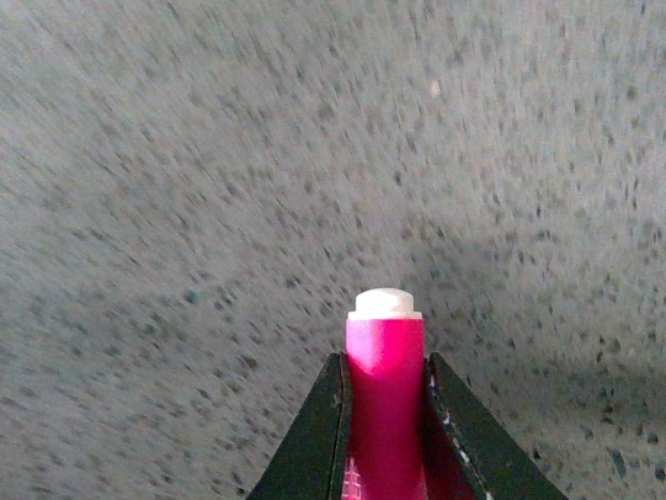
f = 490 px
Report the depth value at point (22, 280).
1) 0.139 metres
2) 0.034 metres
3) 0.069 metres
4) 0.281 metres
1
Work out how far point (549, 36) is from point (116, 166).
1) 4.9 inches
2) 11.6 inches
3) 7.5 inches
1
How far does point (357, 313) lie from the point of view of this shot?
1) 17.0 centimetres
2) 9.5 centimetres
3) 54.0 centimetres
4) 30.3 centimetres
2
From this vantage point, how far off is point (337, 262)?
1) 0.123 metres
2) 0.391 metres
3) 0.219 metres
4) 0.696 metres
1
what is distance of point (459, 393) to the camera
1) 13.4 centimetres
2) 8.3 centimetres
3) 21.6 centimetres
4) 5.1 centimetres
2
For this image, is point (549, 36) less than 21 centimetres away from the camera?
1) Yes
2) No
1
